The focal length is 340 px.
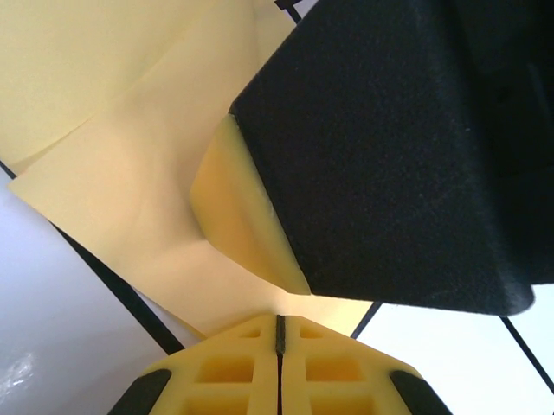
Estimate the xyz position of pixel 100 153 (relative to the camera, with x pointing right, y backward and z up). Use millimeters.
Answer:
(-44, -86, 14)

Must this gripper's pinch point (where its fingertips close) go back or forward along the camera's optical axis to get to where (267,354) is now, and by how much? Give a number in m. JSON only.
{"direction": "back", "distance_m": 0.024}

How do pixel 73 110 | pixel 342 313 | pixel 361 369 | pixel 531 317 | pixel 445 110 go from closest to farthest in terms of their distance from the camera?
pixel 445 110 → pixel 361 369 → pixel 73 110 → pixel 342 313 → pixel 531 317

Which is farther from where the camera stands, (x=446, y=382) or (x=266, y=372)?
(x=446, y=382)

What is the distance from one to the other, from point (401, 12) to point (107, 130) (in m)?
0.075

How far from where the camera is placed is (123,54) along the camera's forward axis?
3.66 inches

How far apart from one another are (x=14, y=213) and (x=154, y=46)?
0.057 meters

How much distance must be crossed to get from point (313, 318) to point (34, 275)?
0.241ft

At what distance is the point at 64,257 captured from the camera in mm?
79

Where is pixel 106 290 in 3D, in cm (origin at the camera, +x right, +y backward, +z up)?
(-4.0, -8.1, -1.9)

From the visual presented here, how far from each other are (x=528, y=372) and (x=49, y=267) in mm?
179

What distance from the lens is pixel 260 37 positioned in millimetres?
114

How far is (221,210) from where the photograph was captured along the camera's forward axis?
7.2cm

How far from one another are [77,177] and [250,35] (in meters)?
0.070

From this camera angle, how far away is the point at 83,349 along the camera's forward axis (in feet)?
0.253

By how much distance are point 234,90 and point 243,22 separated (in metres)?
0.025

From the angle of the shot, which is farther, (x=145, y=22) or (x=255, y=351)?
(x=145, y=22)

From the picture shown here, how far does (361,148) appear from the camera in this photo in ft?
0.161

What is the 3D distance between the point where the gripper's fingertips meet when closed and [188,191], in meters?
0.047

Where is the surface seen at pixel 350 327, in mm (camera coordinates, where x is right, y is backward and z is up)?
(24, -108, -37)

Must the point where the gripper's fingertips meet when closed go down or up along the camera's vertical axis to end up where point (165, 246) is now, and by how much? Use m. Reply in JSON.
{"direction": "up", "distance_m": 0.024}

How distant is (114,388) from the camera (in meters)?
0.078

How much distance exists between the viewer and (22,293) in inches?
2.92

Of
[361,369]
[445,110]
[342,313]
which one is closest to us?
[445,110]

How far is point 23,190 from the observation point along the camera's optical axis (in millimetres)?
78

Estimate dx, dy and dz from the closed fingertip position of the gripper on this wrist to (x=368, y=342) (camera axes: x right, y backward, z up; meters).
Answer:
(0.029, -0.017, -0.009)

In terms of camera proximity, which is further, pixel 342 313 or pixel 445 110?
pixel 342 313
